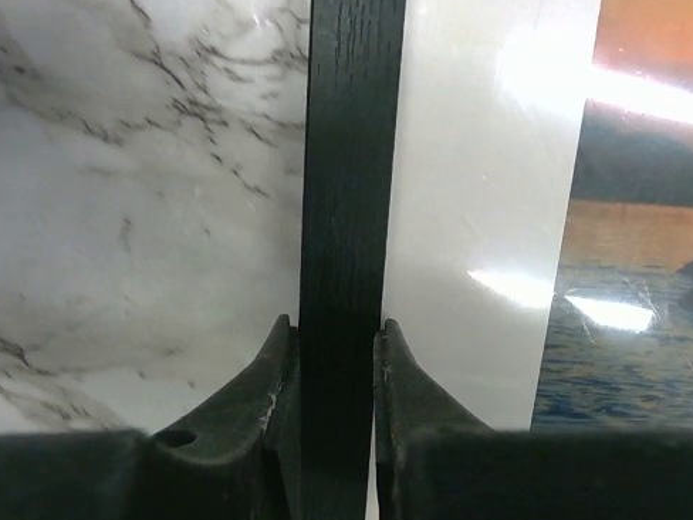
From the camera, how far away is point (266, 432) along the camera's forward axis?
8.0 centimetres

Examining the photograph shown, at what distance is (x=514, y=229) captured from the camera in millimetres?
150

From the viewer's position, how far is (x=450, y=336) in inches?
6.29

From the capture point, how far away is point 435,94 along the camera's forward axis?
5.54 inches

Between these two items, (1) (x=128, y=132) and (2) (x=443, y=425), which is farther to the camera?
(1) (x=128, y=132)

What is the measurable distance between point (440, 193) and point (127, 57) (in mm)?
88

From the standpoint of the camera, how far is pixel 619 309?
6.14 inches

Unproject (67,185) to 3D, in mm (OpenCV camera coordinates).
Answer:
(-76, -20, 154)

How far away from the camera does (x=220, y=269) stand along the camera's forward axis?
160 mm

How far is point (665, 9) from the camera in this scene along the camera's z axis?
13.3 cm

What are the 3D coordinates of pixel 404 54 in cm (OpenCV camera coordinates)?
(1.4, -5.1, 13.8)

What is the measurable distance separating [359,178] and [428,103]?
0.026 m

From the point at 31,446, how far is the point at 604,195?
0.146 m

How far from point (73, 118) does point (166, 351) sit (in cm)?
7.0

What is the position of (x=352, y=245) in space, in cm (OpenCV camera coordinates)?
(0.2, -0.4, 14.7)

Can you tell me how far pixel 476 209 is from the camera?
14.9 centimetres

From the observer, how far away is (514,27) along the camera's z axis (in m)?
0.136

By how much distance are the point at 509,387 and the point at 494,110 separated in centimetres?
8.1

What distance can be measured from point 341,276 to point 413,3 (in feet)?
0.231

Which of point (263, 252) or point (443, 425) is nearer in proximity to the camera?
point (443, 425)
